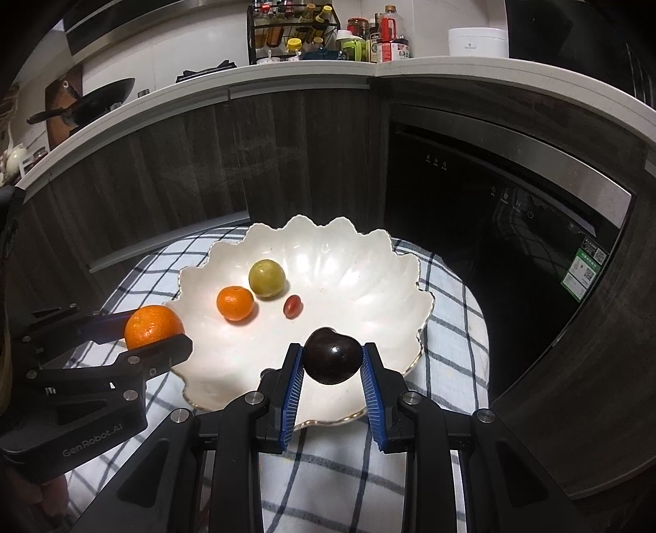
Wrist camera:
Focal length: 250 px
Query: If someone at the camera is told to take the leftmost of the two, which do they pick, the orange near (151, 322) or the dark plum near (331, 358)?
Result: The orange.
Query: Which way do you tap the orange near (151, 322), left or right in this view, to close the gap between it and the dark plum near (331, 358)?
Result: Right.
